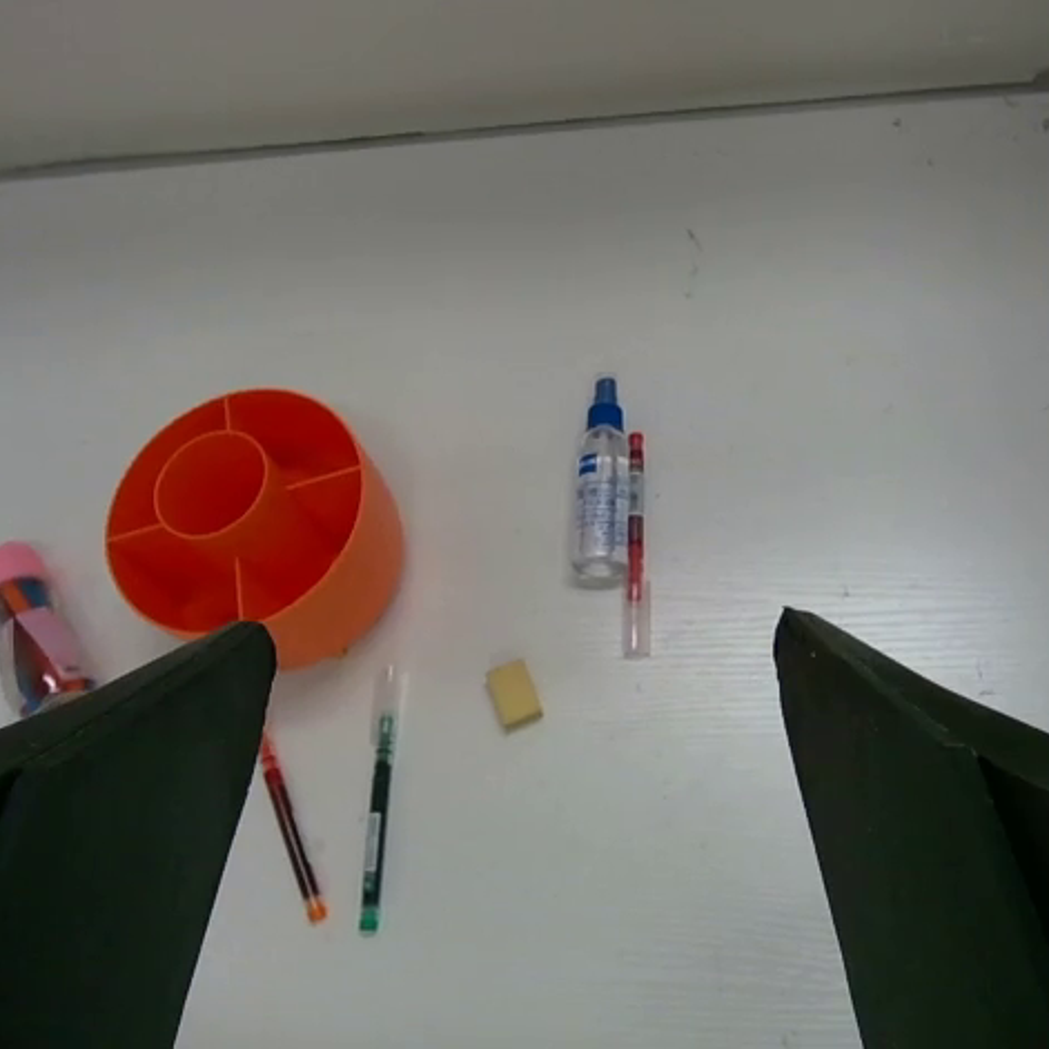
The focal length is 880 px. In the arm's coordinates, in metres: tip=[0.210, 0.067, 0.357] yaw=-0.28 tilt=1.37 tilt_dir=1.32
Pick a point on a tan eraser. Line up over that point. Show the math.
Tan eraser: pixel (511, 682)
Where the gripper would land: (653, 871)
Error right in the image ≈ -0.073 m
Error up in the image ≈ 0.101 m
Image right, in the arm's axes = (cos(yaw), sin(yaw)) = (cos(-0.28), sin(-0.28)) = (0.961, -0.276)
Image up, in the arm's axes = (-sin(yaw), cos(yaw)) = (0.276, 0.961)
Move = error right × image right + error up × image up = -0.073 × (0.961, -0.276) + 0.101 × (0.276, 0.961) = (-0.042, 0.117) m
Target = tip + move = (0.210, 0.067) + (-0.042, 0.117) = (0.168, 0.184) m
Distance to move = √((-0.042)² + 0.117²) = 0.124 m
Lined up already (within 0.02 m)? 0.124 ≥ 0.02, so no
